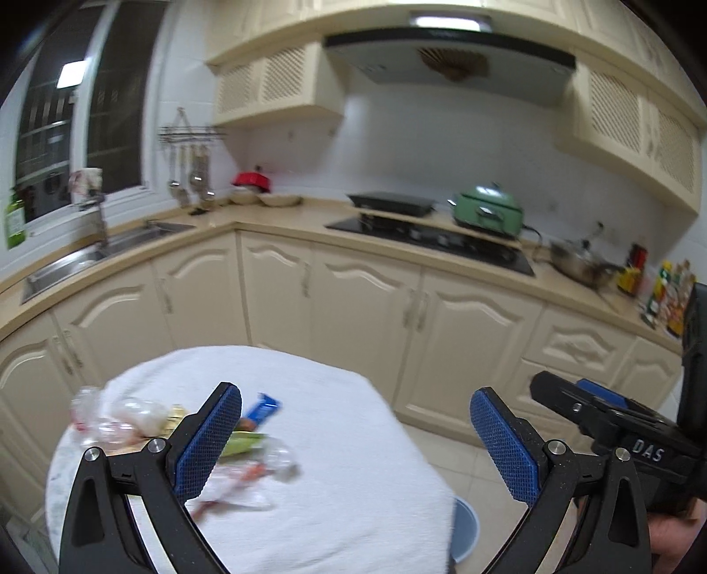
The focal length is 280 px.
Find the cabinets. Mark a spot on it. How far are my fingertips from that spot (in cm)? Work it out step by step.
Where the fingertips would meet: at (354, 376), depth ≈ 13.1 cm
Cabinets: at (367, 318), depth ≈ 115.3 cm
Ahead = object depth - fingertip depth = 115.3 - 13.1 = 102.2 cm
Right of the fingertips ≈ 5.0 cm
Down from the fingertips ≈ 3.1 cm
Total distance = sqrt(ahead^2 + right^2 + down^2) = sqrt(102.2^2 + 5.0^2 + 3.1^2) = 102.4 cm
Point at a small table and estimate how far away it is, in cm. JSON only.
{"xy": [354, 464], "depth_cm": 29.2}
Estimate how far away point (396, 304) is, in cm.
106.9
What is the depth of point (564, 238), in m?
1.151
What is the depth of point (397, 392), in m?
1.254
